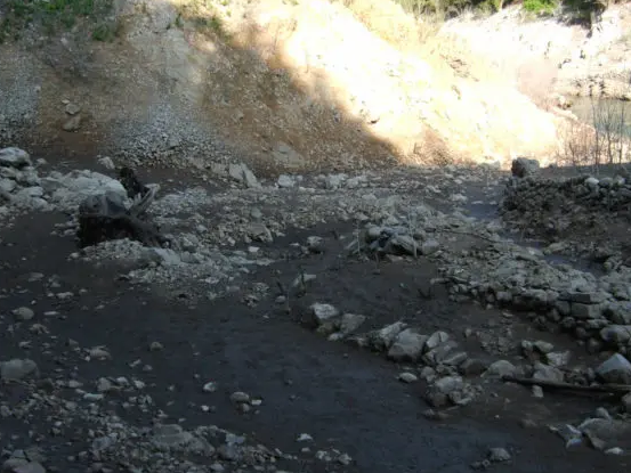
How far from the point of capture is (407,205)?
11196 mm

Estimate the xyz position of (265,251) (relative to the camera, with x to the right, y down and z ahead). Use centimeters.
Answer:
(-62, 19, 909)

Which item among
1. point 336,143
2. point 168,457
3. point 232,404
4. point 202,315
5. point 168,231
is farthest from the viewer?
point 336,143

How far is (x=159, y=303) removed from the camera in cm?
719

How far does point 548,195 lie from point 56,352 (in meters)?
7.83

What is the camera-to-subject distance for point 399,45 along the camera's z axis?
1794 centimetres

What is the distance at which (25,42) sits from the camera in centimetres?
1349

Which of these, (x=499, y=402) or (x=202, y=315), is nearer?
(x=499, y=402)

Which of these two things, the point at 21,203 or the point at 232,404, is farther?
the point at 21,203

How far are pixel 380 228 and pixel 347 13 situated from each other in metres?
10.1

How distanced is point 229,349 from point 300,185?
7113 mm

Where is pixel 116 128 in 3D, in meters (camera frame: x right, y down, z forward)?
(-3.48, -1.90, 13.00)

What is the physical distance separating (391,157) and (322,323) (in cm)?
923

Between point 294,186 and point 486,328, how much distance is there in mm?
6672

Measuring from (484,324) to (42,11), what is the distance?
10.9m

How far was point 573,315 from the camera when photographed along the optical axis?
6784mm

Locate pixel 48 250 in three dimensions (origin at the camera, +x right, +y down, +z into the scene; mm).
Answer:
(-2953, 154, 8162)

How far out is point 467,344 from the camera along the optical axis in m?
6.62

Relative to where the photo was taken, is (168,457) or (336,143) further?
(336,143)

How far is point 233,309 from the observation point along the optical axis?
23.8 ft

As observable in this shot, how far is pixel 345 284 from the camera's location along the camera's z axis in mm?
7730

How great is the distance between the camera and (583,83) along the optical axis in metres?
34.3

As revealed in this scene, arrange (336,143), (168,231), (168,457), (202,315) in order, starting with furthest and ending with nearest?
1. (336,143)
2. (168,231)
3. (202,315)
4. (168,457)
